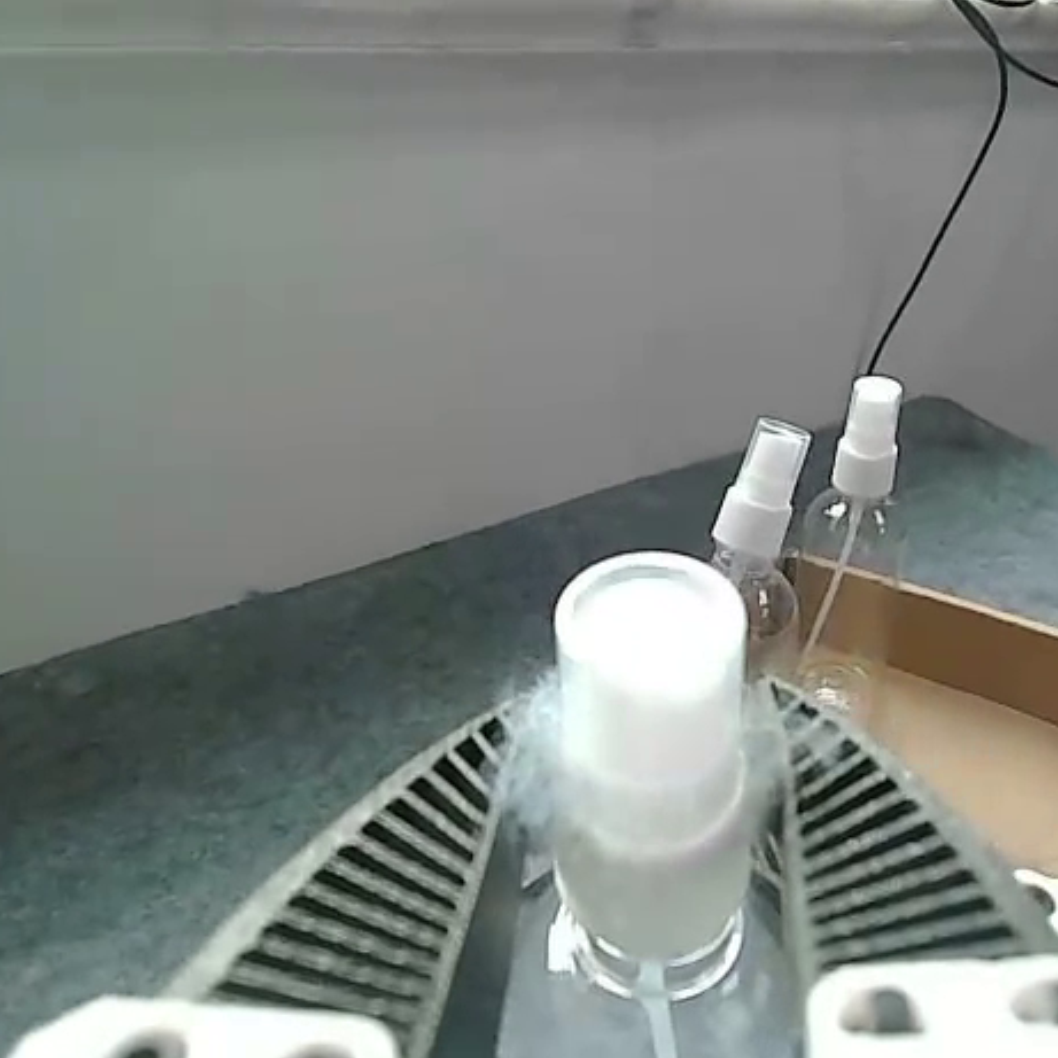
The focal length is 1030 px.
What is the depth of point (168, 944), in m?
0.329
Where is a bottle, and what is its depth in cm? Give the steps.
Location: (848, 531)
Endpoints: (797, 549), (898, 551)
Size in pixels = √((898 − 797)² + (551 − 549)²) = 101 px
True size ≈ 4.0 cm
Depth = focal length × true size / size in pixels = 1030 × 4.0 / 101 = 40.8 cm
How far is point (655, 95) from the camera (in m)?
0.515
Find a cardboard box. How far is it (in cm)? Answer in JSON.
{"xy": [1010, 710], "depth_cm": 44.2}
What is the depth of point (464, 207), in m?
0.480
